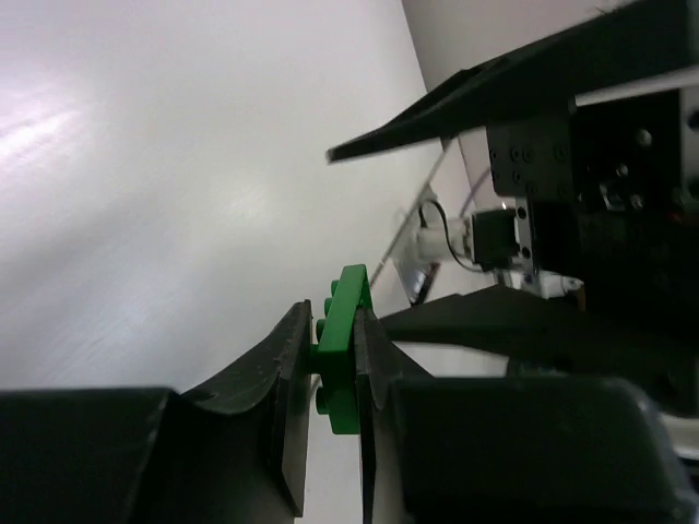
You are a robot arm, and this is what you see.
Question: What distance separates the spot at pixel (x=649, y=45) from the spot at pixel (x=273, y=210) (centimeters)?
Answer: That's roughly 32.6 cm.

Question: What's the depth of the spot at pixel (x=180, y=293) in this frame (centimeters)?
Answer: Approximately 30.8 cm.

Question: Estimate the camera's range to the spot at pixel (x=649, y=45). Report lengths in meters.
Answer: The depth is 0.109 m.

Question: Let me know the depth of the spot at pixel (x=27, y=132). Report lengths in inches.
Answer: About 9.1 in from the camera.

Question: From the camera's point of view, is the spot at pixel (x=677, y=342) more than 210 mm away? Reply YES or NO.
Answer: NO.

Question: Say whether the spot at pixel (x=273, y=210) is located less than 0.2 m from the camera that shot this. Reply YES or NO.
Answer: NO.

